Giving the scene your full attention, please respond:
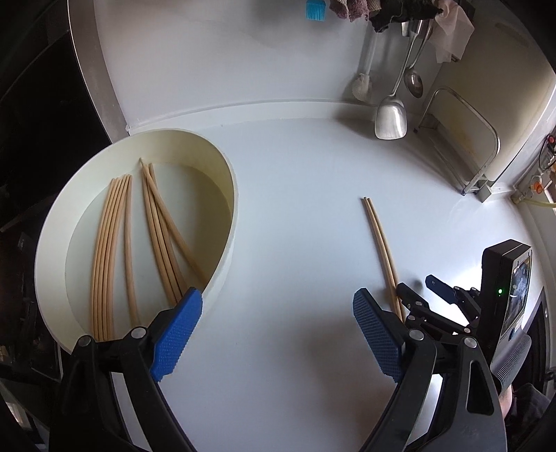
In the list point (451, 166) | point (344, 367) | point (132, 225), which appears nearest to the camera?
point (344, 367)

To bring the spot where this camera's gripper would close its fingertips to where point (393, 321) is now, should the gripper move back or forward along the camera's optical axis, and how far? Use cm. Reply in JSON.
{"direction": "back", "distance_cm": 5.2}

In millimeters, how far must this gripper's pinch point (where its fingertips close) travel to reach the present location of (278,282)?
101

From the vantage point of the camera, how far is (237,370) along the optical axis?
17.8cm

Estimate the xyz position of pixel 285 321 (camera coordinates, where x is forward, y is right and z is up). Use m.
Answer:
(0.208, 0.008, -0.091)

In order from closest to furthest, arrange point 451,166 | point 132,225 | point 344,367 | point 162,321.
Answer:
point 162,321 < point 344,367 < point 132,225 < point 451,166

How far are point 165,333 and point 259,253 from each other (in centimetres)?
17.6

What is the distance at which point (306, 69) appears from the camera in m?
0.311

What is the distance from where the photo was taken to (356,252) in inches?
9.95

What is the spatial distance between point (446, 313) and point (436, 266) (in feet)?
0.233

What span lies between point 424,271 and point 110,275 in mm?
400

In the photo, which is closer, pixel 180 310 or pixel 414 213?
pixel 180 310

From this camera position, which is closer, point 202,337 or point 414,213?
point 202,337

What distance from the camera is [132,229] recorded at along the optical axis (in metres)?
0.222

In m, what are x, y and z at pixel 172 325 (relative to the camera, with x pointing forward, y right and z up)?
(0.076, -0.044, -0.039)

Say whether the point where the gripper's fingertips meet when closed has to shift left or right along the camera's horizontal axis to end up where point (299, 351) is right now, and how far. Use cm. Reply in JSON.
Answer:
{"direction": "right", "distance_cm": 2.2}

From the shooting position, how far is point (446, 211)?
302 mm

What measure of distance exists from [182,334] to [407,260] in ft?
0.905

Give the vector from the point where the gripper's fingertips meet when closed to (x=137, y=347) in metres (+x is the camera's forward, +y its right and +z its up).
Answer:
(-0.071, -0.053, -0.009)

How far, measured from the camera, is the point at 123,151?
0.789 feet

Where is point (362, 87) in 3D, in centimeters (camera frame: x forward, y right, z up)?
(33.6, 17.3, 29.4)

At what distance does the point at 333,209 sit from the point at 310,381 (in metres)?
0.216

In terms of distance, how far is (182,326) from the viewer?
3.35 inches

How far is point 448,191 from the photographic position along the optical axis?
0.331 m

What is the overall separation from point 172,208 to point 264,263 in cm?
13.1

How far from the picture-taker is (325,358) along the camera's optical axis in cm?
18.9

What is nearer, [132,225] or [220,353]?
[220,353]
